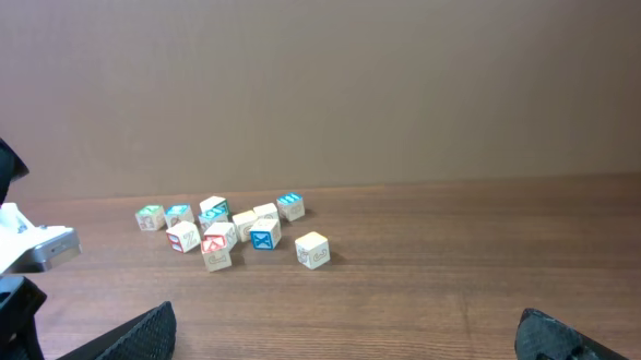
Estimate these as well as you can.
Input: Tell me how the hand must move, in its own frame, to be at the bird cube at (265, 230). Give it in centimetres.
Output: 10.6 centimetres left, 16.1 centimetres down, 32.4 centimetres forward.
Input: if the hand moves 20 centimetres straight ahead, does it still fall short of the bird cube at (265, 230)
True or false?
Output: True.
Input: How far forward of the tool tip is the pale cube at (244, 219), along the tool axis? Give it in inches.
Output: 14.0 inches.
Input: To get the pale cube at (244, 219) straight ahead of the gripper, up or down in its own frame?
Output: Down.
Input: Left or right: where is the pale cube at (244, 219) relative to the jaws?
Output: Left.
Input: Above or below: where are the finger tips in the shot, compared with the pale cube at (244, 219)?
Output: Below.
